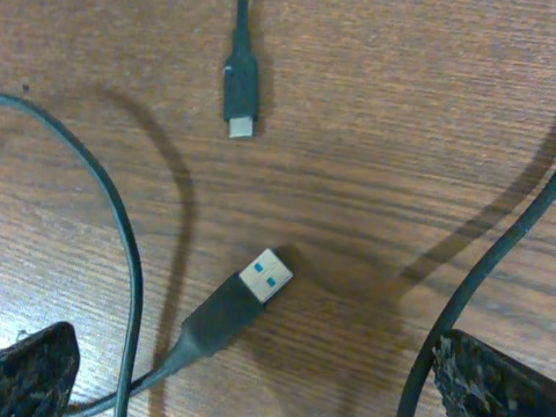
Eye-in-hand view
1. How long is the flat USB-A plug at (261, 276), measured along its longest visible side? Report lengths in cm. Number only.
6.1
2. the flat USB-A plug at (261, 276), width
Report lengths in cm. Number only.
1.5
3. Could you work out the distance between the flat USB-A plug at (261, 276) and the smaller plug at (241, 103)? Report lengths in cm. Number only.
6.4
